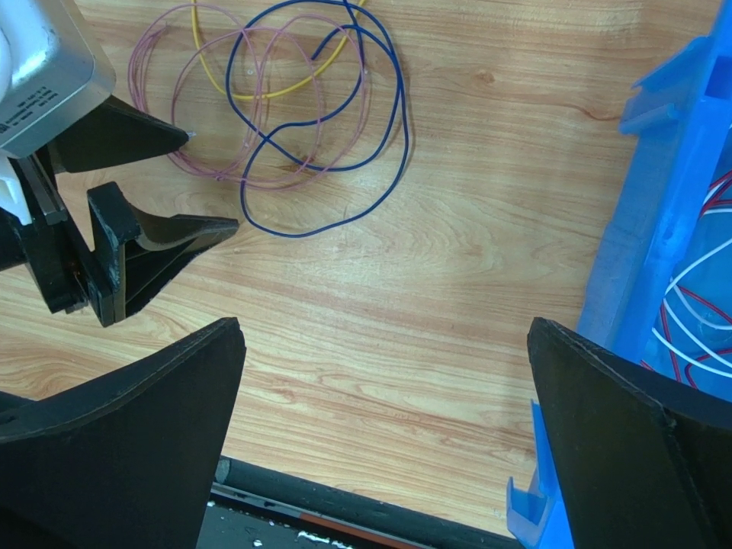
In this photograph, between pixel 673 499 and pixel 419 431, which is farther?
pixel 419 431

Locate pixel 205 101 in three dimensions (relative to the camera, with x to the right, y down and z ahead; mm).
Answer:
(-95, -103, 295)

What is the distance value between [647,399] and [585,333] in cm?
17.3

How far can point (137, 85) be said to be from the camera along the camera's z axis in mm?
305

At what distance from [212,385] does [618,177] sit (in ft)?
0.710

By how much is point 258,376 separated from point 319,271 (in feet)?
0.275

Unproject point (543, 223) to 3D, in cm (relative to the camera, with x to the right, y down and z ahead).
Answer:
(9.4, -2.7, 25.6)

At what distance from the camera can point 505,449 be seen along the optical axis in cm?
28.6

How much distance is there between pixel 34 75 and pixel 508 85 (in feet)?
0.665

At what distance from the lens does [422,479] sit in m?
0.304

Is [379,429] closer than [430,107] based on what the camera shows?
No

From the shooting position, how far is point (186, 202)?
12.28 inches

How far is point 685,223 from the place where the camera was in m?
0.139

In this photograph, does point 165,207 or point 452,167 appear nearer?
point 452,167

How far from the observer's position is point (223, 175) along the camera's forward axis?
301mm

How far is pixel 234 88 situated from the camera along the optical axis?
288mm

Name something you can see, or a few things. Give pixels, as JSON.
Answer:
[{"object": "blue bin", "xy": [650, 218]}]

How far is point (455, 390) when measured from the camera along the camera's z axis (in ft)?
0.942
